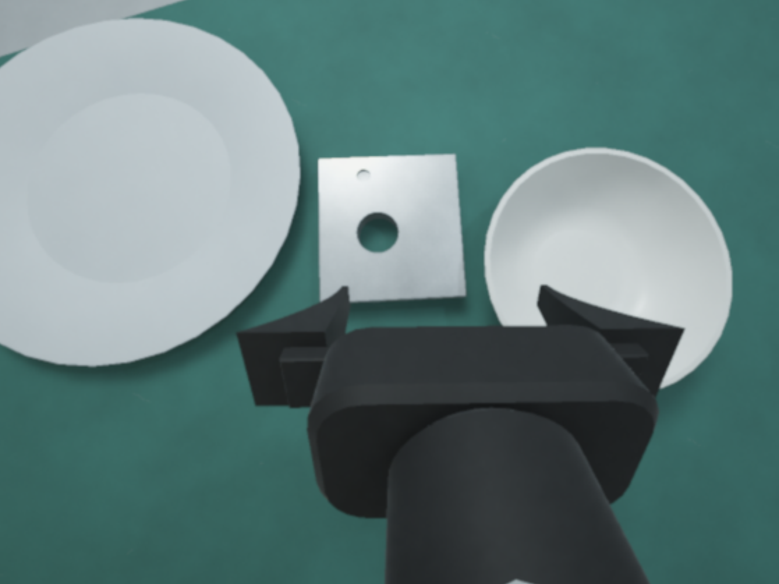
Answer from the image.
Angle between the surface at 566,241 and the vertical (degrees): 90
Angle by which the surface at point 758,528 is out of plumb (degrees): 90
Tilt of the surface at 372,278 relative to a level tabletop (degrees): 0
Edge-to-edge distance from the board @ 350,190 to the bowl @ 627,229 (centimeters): 1.8
